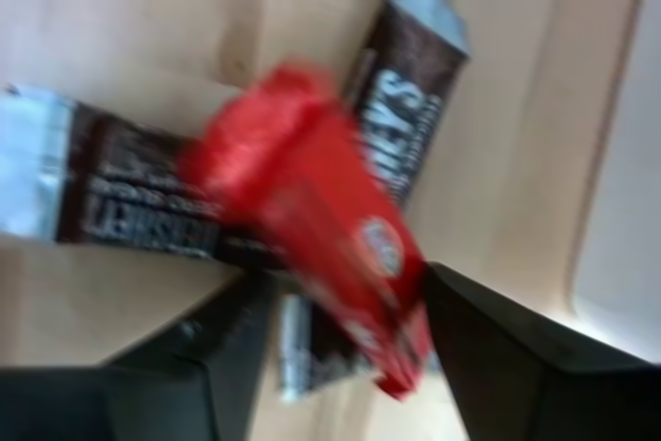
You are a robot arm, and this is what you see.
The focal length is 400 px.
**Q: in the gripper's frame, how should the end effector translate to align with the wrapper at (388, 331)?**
right: 0.7 cm / down: 0.4 cm

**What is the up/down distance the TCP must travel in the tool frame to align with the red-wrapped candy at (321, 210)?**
up: 2.8 cm

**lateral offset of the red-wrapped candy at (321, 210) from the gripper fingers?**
left: 1.0 cm

